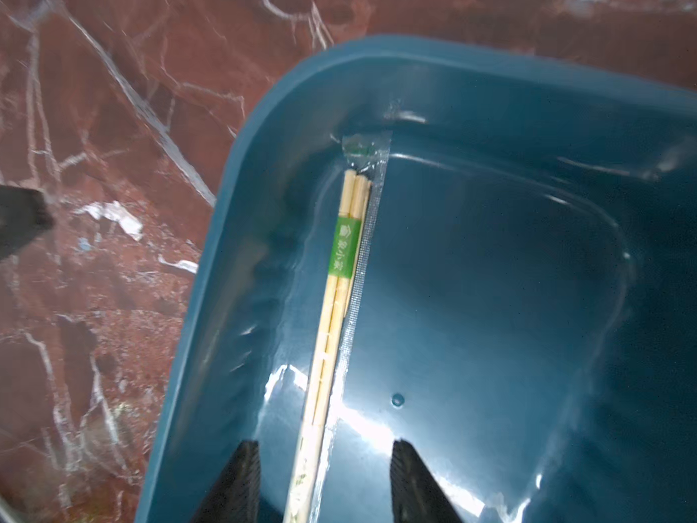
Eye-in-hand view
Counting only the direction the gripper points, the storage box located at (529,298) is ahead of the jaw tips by 0.06 m.
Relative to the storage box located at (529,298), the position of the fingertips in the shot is lower.
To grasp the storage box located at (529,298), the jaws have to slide right.
